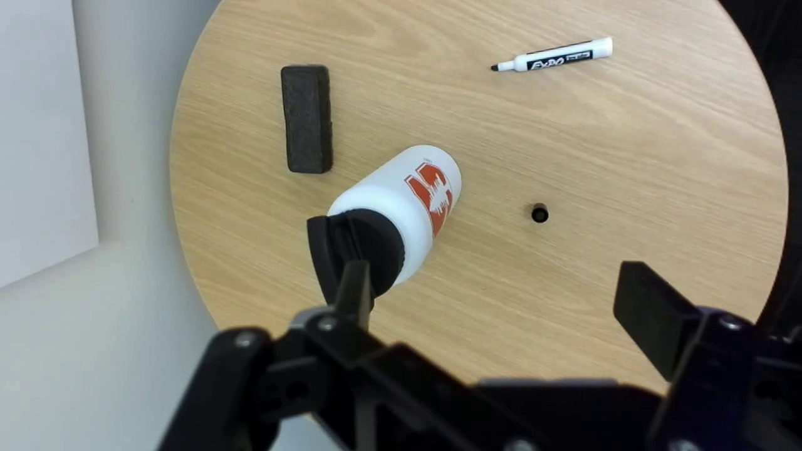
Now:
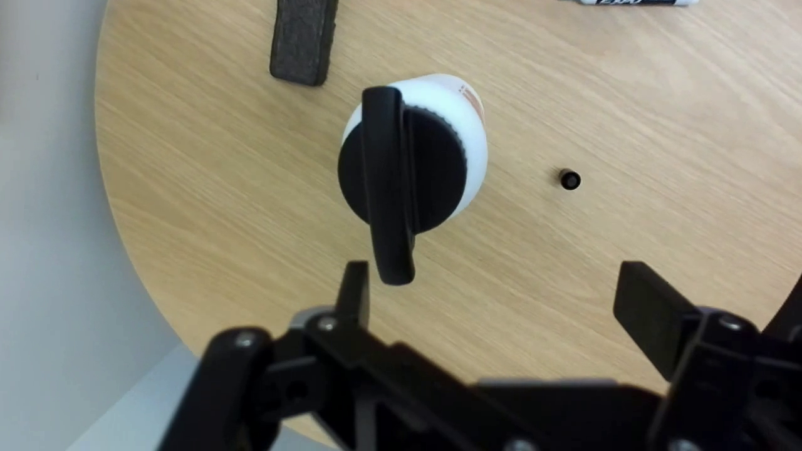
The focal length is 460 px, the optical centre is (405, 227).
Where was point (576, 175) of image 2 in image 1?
[543, 209]
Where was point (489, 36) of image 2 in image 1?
[450, 110]
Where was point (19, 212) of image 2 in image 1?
[132, 299]
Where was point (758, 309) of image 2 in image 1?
[746, 302]
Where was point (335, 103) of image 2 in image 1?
[343, 181]
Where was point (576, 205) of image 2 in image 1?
[554, 232]
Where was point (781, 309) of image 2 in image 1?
[768, 299]
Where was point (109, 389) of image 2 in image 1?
hidden
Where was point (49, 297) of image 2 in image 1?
[162, 359]
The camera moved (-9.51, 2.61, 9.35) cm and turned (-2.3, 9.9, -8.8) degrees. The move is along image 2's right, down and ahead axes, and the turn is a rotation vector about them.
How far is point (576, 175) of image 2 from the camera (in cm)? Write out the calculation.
In image 1: (543, 209)
Lens distortion: small
Without the rotation = (543, 209) rotated by (2.3, -9.9, 8.8) degrees = (463, 206)
Shift in x = 463 − 576 = -113 px
Pixels from centre = 463 − 405 = 58 px
Depth = (focal length × move right − pixels from centre × move ahead) ÷ shift = (460 × (-9.51) − 58 × 9.35) ÷ (-113) = (-4374.6 − 542.3) ÷ (-113) = -4916.9 ÷ (-113) = 43.5 cm
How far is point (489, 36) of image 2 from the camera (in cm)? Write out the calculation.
In image 1: (450, 110)
Lens distortion: small
Without the rotation = (450, 110) rotated by (2.3, -9.9, 8.8) degrees = (390, 93)
Shift in x = 390 − 489 = -99 px
Pixels from centre = 390 − 405 = -15 px
Depth = (focal length × move right − pixels from centre × move ahead) ÷ shift = (460 × (-9.51) − (-15) × 9.35) ÷ (-99) = (-4374.6 − (-140.25)) ÷ (-99) = -4234.35 ÷ (-99) = 42.8 cm
